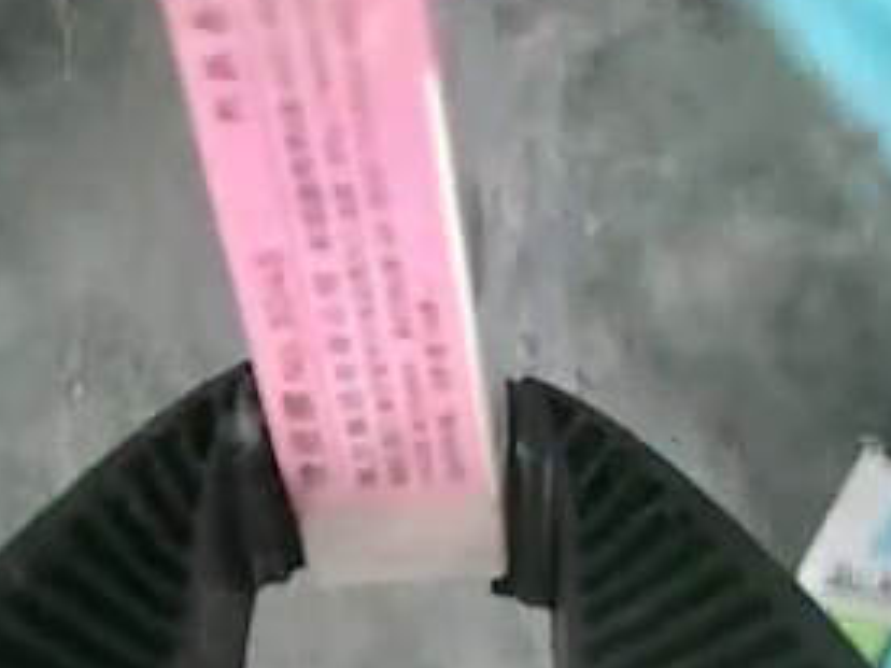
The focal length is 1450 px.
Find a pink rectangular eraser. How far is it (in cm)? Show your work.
Position in the image: (330, 124)
Edges: (204, 175), (451, 145)
Span in the image = √((451 − 204)² + (175 − 145)²) = 249 px
True span ≈ 1.9 cm
Depth = focal length × true span / span in the image = 1450 × 1.9 / 249 = 11.1 cm
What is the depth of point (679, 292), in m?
0.211
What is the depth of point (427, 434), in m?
0.120
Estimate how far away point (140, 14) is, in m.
0.195
